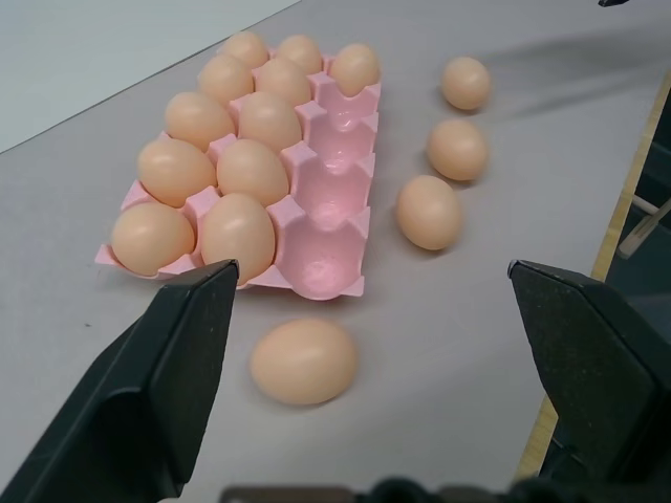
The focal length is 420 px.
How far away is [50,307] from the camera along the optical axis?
0.21 m

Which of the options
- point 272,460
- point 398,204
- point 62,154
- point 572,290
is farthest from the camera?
point 62,154

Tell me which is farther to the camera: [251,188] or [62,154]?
[62,154]

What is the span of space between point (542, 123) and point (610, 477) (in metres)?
0.33

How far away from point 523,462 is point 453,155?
0.19m

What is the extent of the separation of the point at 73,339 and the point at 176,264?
0.06 m

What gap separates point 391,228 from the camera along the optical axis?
10.30 inches

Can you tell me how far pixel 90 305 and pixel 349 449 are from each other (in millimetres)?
150

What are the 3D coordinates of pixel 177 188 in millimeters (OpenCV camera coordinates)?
(-87, -36, 227)

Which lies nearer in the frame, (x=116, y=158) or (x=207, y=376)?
(x=207, y=376)

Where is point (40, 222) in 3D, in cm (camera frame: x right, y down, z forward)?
(-17.7, -1.8, 24.5)

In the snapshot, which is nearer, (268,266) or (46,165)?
(268,266)

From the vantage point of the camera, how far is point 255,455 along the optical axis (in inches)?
6.87

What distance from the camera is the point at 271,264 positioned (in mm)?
218

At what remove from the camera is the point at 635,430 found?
62 millimetres

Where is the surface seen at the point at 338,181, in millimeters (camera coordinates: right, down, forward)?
(2, -45, 259)

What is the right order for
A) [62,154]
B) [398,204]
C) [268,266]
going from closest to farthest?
[268,266] → [398,204] → [62,154]

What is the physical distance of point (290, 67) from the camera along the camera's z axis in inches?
11.23

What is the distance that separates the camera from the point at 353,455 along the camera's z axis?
0.18 m

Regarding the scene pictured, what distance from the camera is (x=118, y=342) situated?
6.7cm

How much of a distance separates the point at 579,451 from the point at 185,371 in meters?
0.07

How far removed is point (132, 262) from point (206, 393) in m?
0.14

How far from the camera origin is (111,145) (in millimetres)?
293
